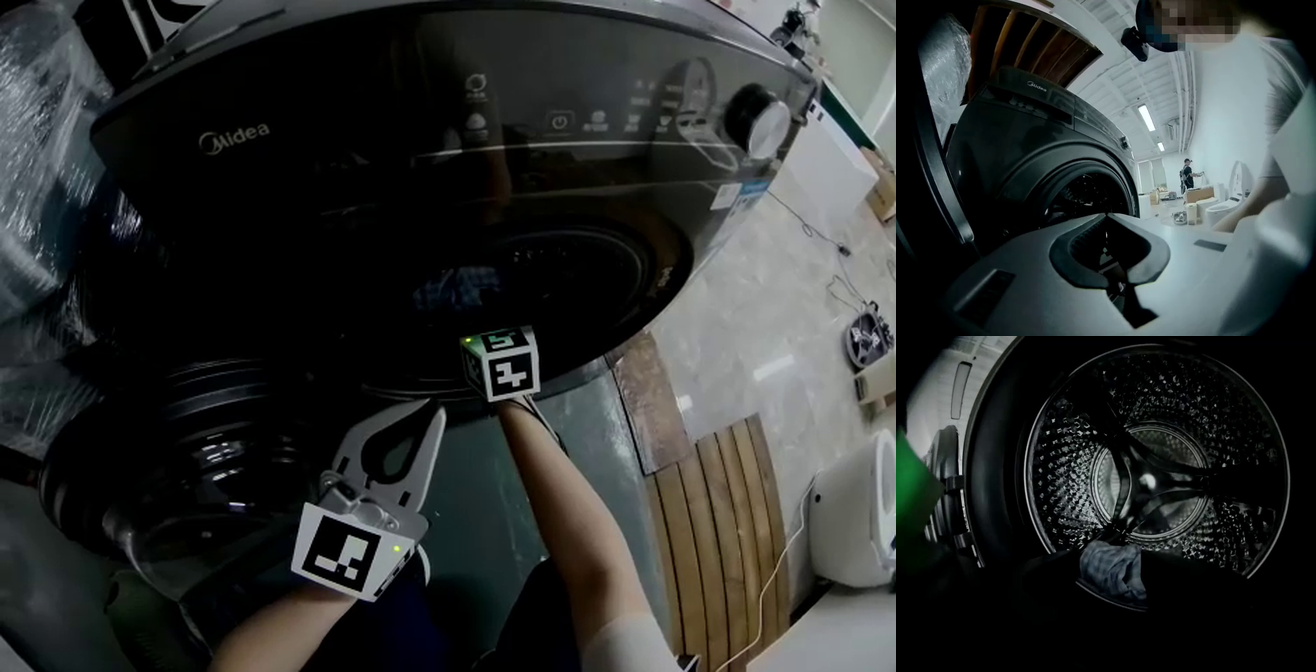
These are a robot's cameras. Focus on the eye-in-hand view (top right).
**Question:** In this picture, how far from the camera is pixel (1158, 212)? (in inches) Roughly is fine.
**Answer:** 111 in

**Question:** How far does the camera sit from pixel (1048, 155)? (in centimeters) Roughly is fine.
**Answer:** 16 cm

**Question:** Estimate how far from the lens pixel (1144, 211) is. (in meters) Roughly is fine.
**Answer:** 2.82 m

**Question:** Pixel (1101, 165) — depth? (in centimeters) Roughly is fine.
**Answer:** 28 cm

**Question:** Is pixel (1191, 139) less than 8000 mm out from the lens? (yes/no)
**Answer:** yes

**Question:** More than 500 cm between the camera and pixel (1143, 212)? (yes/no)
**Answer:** no

